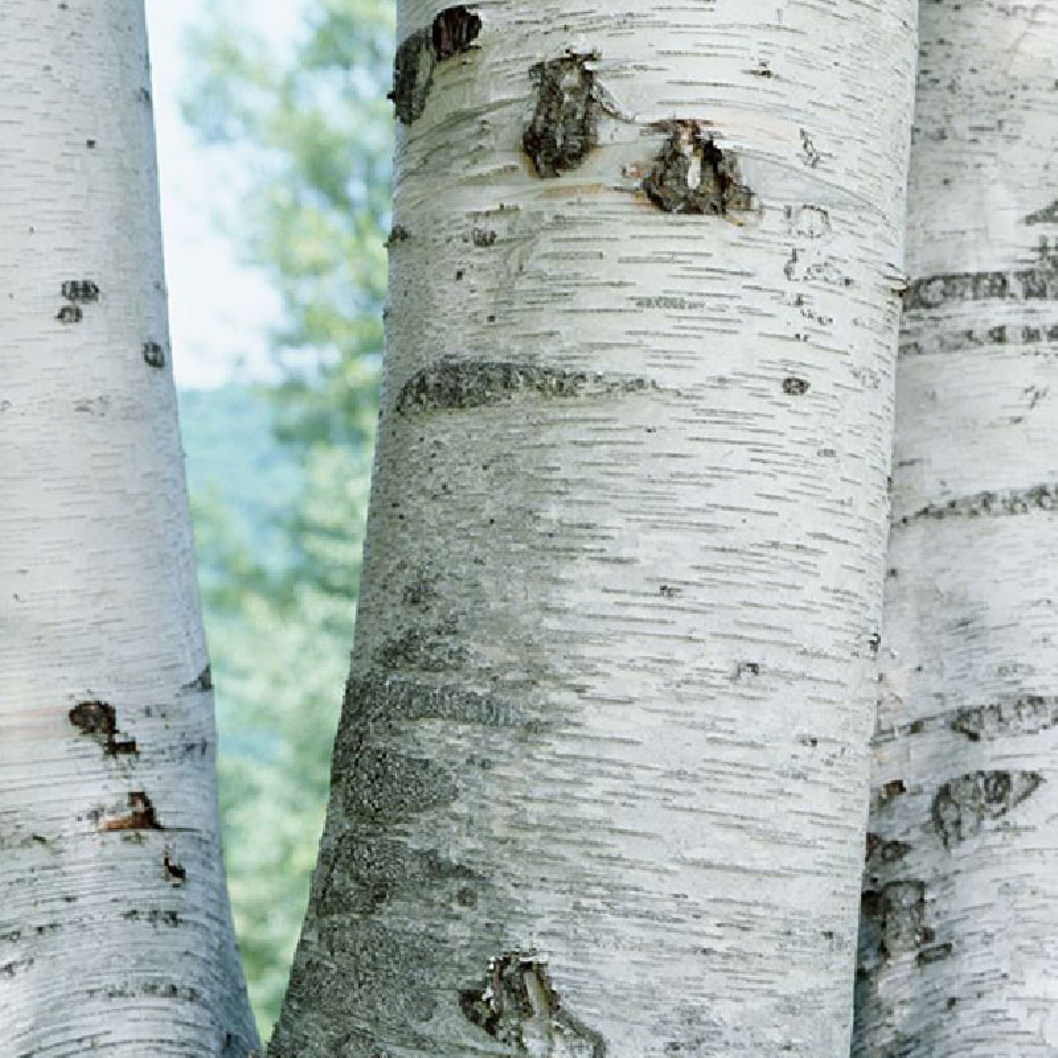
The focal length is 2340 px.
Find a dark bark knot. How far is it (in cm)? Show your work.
Location: (564, 114)
Opposite edges: (552, 176), (574, 53)
Size in the image = sqrt((574 - 552)^2 + (176 - 53)^2) = 125 px
True size: about 6.4 cm
Distance from the camera = focal length * true size / size in the image = 2340 * 6.4 / 125 = 119.8 cm
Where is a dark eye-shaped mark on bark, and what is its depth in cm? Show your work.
Location: (696, 175)
Opposite edges: (661, 150), (747, 209)
Size in the image = sqrt((747 - 661)^2 + (209 - 150)^2) = 104 px
True size: about 5.3 cm
Distance from the camera = focal length * true size / size in the image = 2340 * 5.3 / 104 = 119.2 cm
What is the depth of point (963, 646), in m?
1.448
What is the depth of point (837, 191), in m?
1.218
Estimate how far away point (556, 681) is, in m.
1.162
